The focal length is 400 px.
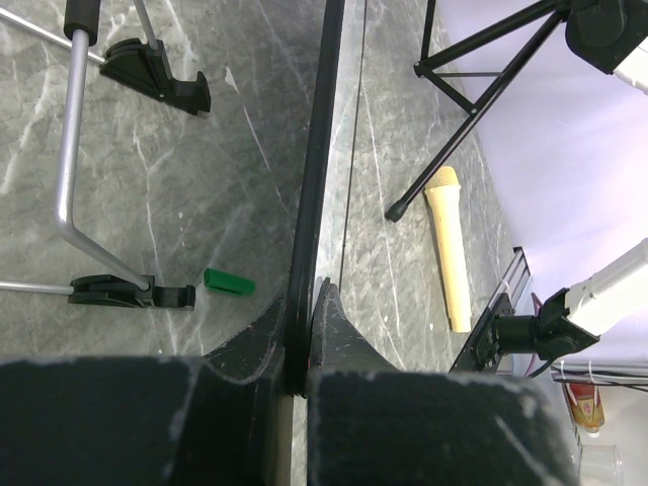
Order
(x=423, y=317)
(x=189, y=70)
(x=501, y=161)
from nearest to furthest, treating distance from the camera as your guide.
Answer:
(x=189, y=70)
(x=423, y=317)
(x=501, y=161)

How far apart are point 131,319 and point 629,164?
2.807ft

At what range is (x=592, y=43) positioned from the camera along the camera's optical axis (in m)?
0.368

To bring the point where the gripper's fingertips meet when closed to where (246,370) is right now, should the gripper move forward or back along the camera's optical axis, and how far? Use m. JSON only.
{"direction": "back", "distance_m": 0.079}

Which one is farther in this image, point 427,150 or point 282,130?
point 427,150

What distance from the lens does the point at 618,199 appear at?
0.752m

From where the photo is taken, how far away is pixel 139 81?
0.869 feet

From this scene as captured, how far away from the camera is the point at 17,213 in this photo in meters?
0.213

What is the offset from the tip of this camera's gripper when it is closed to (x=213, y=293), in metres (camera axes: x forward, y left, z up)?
(0.145, 0.075, -0.018)

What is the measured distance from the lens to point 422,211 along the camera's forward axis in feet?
1.855

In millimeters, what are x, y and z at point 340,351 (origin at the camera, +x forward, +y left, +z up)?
(83, -4, -22)

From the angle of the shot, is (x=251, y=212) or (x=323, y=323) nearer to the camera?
(x=323, y=323)

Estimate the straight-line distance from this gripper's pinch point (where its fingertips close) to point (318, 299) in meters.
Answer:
0.030

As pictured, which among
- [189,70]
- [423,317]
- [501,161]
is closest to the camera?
[189,70]

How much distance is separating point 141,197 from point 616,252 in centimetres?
88.6

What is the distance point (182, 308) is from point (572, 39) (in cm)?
42.9

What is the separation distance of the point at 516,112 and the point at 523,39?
13.2 cm

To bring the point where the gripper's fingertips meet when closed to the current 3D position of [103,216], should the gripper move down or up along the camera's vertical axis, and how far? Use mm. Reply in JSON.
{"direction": "up", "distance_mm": 36}

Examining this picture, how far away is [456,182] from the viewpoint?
1.806ft

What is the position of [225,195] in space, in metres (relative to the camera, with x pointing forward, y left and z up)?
(0.318, 0.078, 0.040)

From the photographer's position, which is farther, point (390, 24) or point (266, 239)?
point (390, 24)

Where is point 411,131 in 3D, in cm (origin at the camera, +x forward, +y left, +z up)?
(58.1, -13.1, 16.8)

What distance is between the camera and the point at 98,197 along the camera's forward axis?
24.5cm

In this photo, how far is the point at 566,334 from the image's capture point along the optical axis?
0.567 m

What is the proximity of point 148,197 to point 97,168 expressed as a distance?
1.39 inches

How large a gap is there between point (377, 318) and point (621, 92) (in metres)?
0.632

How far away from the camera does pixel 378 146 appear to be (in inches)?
19.88
